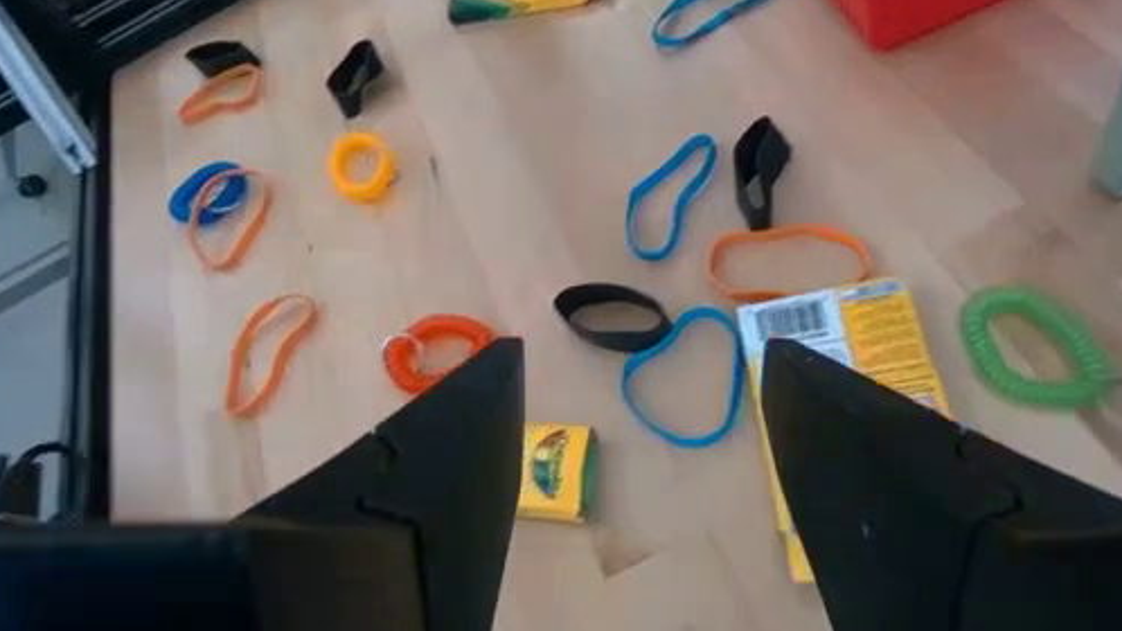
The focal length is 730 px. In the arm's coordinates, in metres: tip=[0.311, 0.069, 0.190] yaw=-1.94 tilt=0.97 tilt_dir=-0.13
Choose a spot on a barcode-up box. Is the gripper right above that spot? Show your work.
Barcode-up box: pixel (855, 321)
Spot straight below the gripper: (792, 576)
Gap right in the image ≈ 0.041 m
Gap up in the image ≈ 0.094 m
Image right, in the arm's axes = (cos(yaw), sin(yaw)) = (cos(-1.94), sin(-1.94)) = (-0.361, -0.933)
Image up, in the arm's axes = (-sin(yaw), cos(yaw)) = (0.933, -0.361)
Move = gap right · image right + gap up · image up = 0.041 · (-0.361, -0.933) + 0.094 · (0.933, -0.361) = (0.073, -0.072) m
Goal = tip + move = (0.311, 0.069) + (0.073, -0.072) = (0.384, -0.003) m
Length of the move = √(0.073² + (-0.072)²) = 0.103 m
Lined up (within 0.02 m)? 0.103 ≥ 0.02, so no
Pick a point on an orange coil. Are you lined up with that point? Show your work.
Orange coil: pixel (440, 327)
Spot straight below the gripper: (792, 576)
Gap right in the image ≈ -0.156 m
Gap up in the image ≈ 0.123 m
Image right, in the arm's axes = (cos(yaw), sin(yaw)) = (cos(-1.94), sin(-1.94)) = (-0.361, -0.933)
Image up, in the arm's axes = (-sin(yaw), cos(yaw)) = (0.933, -0.361)
Move = gap right · image right + gap up · image up = -0.156 · (-0.361, -0.933) + 0.123 · (0.933, -0.361) = (0.171, 0.101) m
Goal = tip + move = (0.311, 0.069) + (0.171, 0.101) = (0.482, 0.170) m
Length of the move = √(0.171² + 0.101²) = 0.199 m
Lined up (within 0.02 m)? 0.199 ≥ 0.02, so no
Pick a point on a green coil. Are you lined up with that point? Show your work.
Green coil: pixel (996, 303)
Spot straight below the gripper: (792, 576)
Gap right in the image ≈ 0.096 m
Gap up in the image ≈ 0.097 m
Image right, in the arm's axes = (cos(yaw), sin(yaw)) = (cos(-1.94), sin(-1.94)) = (-0.361, -0.933)
Image up, in the arm's axes = (-sin(yaw), cos(yaw)) = (0.933, -0.361)
Move = gap right · image right + gap up · image up = 0.096 · (-0.361, -0.933) + 0.097 · (0.933, -0.361) = (0.056, -0.125) m
Goal = tip + move = (0.311, 0.069) + (0.056, -0.125) = (0.367, -0.056) m
Length of the move = √(0.056² + (-0.125)²) = 0.137 m
Lined up (within 0.02 m)? 0.137 ≥ 0.02, so no
